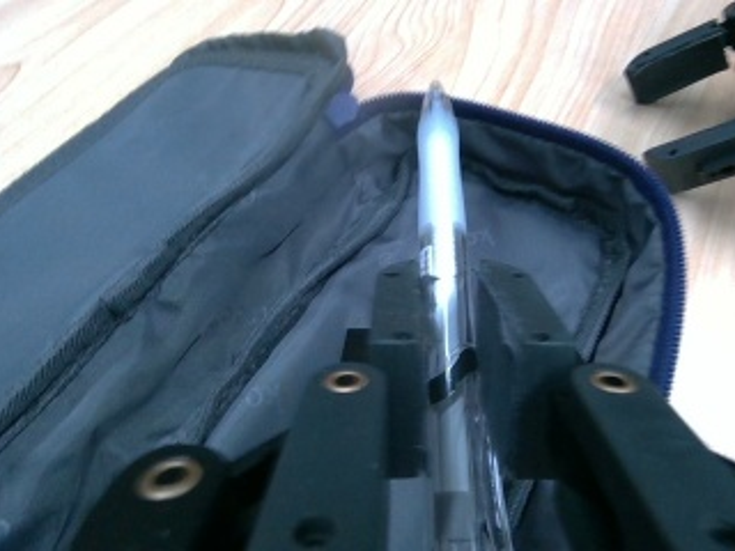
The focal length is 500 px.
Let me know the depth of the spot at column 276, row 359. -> 6 in
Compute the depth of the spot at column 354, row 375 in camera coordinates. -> 3 in
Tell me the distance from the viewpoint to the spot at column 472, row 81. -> 9 in
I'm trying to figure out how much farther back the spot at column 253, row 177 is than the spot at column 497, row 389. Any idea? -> 3 in
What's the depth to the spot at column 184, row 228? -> 5 in
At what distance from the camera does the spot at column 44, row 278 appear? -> 6 in
